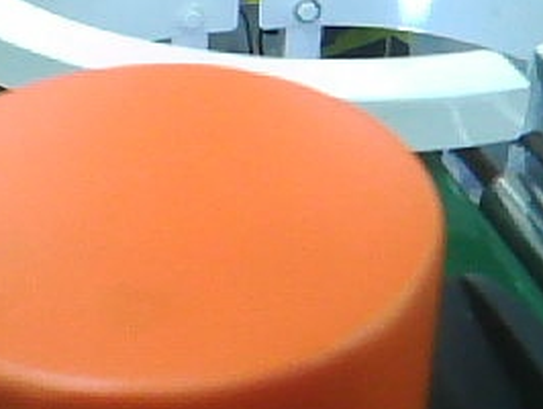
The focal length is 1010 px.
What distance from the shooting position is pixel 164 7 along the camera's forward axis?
3.212 feet

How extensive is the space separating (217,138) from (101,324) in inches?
0.98

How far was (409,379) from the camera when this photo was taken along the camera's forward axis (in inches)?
3.45

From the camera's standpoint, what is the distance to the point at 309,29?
1050mm

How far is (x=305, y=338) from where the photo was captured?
78 mm

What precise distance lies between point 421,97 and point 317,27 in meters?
0.575

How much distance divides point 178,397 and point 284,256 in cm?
1.5

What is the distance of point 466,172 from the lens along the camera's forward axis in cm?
51.4

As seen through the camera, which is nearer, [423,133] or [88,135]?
[88,135]

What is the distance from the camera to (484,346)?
111 mm

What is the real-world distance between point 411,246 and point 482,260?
0.383 m

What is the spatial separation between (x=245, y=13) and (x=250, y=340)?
973 millimetres

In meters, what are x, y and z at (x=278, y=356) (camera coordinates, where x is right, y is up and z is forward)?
(0.000, -0.011, 0.077)

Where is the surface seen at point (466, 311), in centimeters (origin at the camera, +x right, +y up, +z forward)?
(2.1, -1.1, 11.5)

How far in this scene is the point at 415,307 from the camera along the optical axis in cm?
8.5

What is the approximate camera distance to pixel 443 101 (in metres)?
0.497

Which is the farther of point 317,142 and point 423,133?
point 423,133

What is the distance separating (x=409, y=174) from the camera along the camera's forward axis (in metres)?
0.094

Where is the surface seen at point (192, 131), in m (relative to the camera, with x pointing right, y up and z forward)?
(-0.007, 0.007, 0.096)
